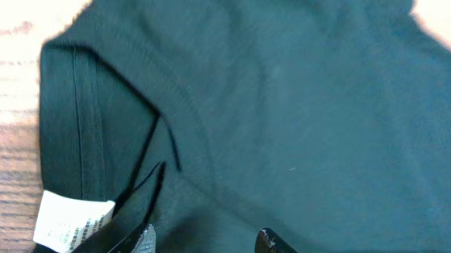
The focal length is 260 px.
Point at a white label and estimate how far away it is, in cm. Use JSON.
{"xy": [73, 217], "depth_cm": 13.1}
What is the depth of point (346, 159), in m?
0.208
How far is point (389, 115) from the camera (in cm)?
23.4
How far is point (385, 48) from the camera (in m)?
0.244
